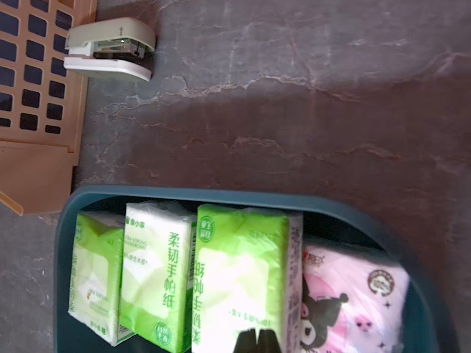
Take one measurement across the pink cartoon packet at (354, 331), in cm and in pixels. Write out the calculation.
Real size ≈ 4.5 cm
Edge pixels: (301, 326), (400, 337)
Size in pixels = √((400 − 301)² + (337 − 326)²) = 100 px
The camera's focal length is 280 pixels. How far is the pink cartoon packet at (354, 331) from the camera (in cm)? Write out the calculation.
Distance from the camera = focal length × real size ÷ size in pixels = 280 × 4.5 ÷ 100 = 12.6 cm
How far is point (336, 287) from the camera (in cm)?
13.3
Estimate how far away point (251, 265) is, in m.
0.127
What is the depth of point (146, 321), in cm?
16.3
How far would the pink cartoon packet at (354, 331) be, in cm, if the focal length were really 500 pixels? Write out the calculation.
Distance from the camera = focal length × real size ÷ size in pixels = 500 × 4.5 ÷ 100 = 22.5 cm
